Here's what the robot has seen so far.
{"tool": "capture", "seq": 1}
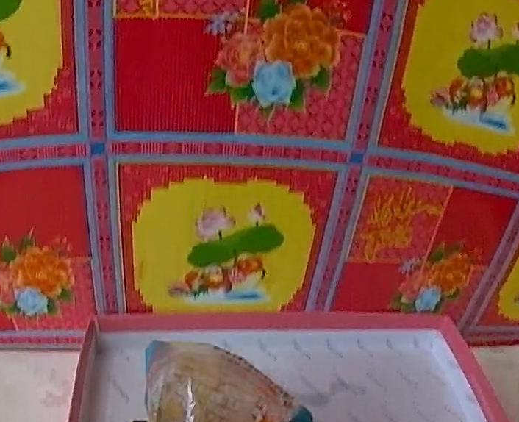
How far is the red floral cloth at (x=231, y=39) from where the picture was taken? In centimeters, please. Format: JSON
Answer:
{"result_cm": 22.0}
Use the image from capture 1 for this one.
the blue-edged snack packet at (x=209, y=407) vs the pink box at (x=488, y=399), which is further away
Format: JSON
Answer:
{"result": "pink box"}
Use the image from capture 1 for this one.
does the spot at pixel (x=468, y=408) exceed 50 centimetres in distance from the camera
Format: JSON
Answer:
{"result": false}
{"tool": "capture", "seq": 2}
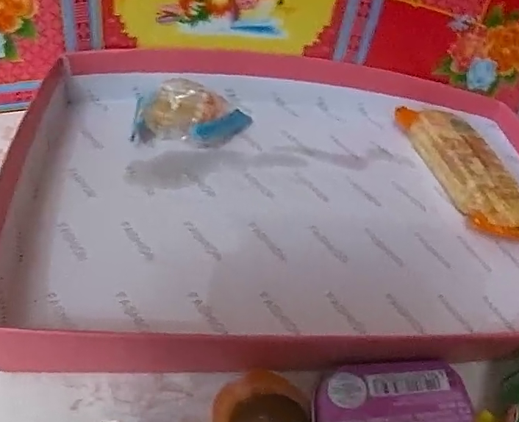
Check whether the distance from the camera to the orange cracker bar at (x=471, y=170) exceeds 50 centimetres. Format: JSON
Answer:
{"result": false}
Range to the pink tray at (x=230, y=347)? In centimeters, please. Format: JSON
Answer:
{"result_cm": 12.6}
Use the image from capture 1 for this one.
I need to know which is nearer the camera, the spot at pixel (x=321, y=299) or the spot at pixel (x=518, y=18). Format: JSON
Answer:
{"result": "spot at pixel (x=518, y=18)"}
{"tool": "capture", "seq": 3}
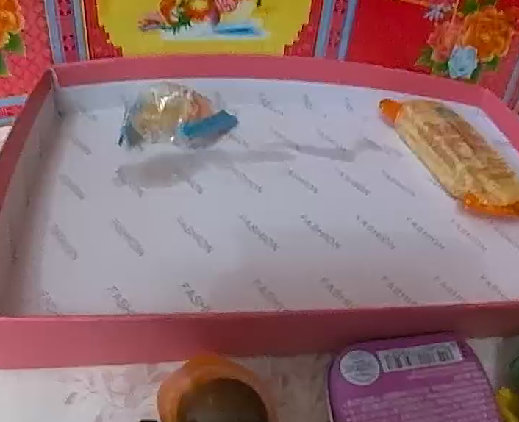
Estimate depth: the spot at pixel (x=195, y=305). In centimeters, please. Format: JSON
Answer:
{"result_cm": 15.7}
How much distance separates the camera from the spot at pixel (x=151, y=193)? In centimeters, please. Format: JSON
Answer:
{"result_cm": 19.8}
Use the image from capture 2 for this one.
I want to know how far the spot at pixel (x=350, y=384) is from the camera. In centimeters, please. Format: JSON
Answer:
{"result_cm": 13.2}
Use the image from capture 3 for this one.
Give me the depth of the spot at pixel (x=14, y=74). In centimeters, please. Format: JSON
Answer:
{"result_cm": 22.6}
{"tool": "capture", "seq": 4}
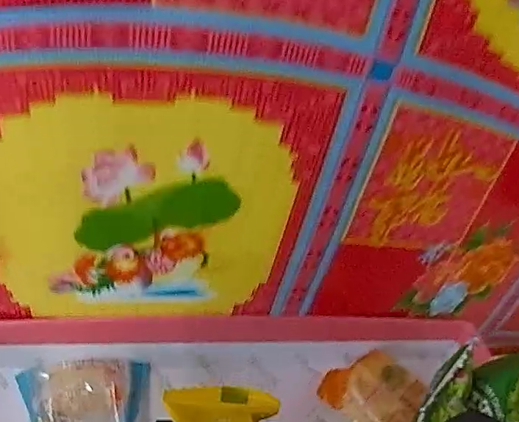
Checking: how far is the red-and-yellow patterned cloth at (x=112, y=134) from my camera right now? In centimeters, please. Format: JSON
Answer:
{"result_cm": 13.7}
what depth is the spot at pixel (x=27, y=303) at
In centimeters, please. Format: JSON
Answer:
{"result_cm": 17.0}
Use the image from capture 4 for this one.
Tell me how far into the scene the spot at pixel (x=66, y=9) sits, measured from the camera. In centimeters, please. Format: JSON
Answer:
{"result_cm": 10.9}
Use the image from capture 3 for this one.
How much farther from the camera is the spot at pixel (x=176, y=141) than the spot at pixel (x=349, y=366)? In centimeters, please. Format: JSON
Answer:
{"result_cm": 10.0}
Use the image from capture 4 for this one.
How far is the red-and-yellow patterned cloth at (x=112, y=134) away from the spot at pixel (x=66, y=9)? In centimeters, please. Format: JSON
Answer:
{"result_cm": 4.4}
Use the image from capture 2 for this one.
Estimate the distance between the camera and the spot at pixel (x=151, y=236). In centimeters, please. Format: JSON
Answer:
{"result_cm": 17.9}
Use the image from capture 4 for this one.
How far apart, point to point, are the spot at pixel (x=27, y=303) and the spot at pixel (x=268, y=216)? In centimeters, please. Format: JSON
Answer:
{"result_cm": 10.8}
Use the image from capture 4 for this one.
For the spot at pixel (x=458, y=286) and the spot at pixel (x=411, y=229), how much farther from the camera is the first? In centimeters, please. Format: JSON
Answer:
{"result_cm": 3.3}
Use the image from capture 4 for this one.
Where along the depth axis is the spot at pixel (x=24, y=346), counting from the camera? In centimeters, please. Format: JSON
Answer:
{"result_cm": 17.7}
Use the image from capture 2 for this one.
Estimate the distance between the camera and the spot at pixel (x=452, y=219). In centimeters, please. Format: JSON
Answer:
{"result_cm": 22.2}
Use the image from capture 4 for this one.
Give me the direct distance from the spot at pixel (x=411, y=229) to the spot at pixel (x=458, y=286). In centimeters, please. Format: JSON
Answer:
{"result_cm": 6.1}
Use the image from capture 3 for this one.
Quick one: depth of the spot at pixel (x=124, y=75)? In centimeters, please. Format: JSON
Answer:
{"result_cm": 24.0}
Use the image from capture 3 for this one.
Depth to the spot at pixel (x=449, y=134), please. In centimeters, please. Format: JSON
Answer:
{"result_cm": 23.6}
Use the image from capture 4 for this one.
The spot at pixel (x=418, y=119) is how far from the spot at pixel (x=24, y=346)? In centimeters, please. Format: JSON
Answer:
{"result_cm": 19.1}
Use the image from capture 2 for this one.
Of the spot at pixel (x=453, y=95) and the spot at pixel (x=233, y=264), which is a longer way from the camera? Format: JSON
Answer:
{"result": "spot at pixel (x=453, y=95)"}
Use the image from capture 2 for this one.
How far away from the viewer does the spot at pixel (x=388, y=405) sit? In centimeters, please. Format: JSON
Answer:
{"result_cm": 12.8}
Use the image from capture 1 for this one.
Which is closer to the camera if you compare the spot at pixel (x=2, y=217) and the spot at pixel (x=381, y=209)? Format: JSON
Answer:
{"result": "spot at pixel (x=2, y=217)"}
